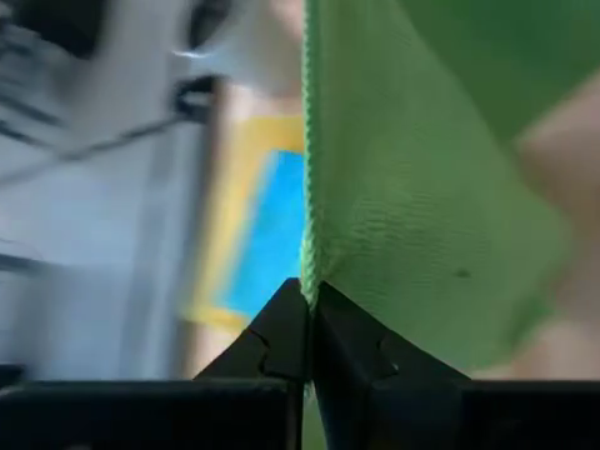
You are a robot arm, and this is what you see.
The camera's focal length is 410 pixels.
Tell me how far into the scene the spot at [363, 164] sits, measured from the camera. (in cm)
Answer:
Approximately 12.9 cm.
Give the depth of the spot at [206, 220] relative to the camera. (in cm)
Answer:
Estimated at 58.7 cm.
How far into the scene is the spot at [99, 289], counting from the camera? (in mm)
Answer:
Somewhere near 2171 mm.
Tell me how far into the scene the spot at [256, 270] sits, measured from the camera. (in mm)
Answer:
Roughly 477 mm from the viewpoint.
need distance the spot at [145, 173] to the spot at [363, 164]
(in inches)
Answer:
Approximately 89.4 in.
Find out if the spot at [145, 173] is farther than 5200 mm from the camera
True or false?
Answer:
false
